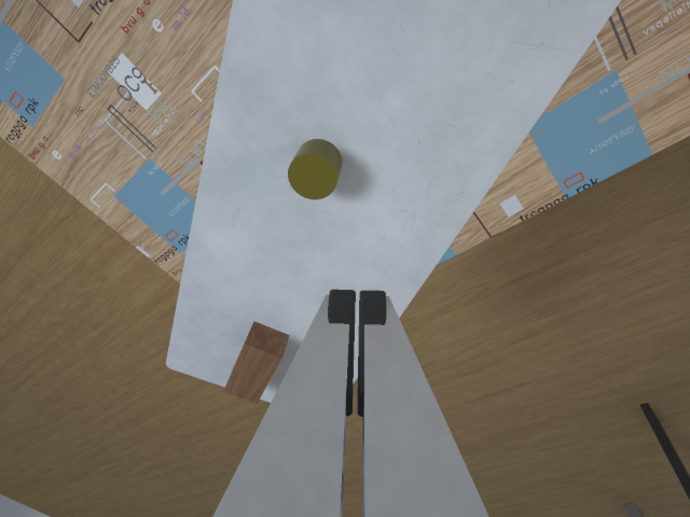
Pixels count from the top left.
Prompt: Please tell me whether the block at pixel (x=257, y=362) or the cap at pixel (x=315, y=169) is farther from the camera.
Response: block

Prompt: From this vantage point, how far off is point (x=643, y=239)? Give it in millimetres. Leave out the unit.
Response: 1293

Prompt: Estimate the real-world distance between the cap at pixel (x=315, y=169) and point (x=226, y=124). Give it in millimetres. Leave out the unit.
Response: 88

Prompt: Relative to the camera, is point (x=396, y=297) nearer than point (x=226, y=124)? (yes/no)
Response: No.

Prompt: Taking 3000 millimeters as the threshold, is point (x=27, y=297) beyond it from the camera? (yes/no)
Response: No.

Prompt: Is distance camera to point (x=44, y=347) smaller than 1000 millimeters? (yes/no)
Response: No.

